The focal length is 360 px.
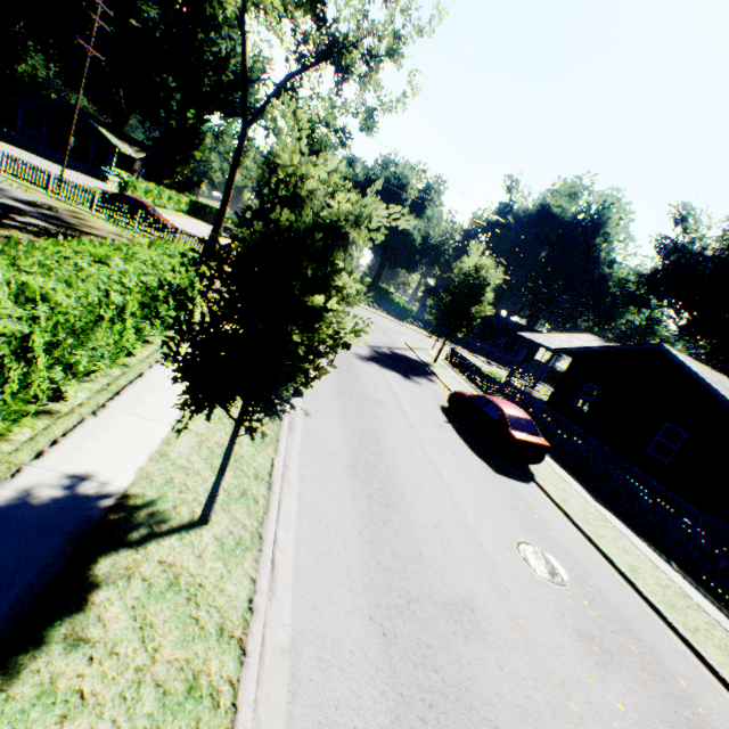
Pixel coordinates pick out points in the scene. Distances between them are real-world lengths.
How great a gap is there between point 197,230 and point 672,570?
45605 millimetres

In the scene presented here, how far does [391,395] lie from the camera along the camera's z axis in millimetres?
14492

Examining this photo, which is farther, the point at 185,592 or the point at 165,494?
the point at 165,494

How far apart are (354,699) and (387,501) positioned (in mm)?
3782

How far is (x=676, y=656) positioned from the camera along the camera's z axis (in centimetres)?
693

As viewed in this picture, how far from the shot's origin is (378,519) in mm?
6836

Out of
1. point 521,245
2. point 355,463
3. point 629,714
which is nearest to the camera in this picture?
point 629,714

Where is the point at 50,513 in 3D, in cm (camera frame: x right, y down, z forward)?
(-359, 170, 417)

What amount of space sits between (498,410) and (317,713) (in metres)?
11.5

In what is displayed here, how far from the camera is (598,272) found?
228ft

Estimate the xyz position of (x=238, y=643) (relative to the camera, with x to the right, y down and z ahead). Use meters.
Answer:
(-1.30, 2.88, 3.77)

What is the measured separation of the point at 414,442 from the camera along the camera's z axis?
11.1 meters

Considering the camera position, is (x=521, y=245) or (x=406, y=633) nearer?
(x=406, y=633)

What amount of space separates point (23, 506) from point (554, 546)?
10099 mm

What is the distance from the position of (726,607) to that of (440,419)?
9136 mm

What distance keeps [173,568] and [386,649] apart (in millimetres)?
2759

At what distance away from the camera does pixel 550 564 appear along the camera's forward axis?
801 centimetres

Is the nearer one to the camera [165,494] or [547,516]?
[165,494]

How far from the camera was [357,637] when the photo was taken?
4.51 meters

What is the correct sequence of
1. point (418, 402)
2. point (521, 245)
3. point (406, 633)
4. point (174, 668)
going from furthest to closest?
point (521, 245) → point (418, 402) → point (406, 633) → point (174, 668)

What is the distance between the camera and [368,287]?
222 feet

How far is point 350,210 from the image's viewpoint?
4.25 meters

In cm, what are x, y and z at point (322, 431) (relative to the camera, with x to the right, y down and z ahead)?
(-105, 168, 919)
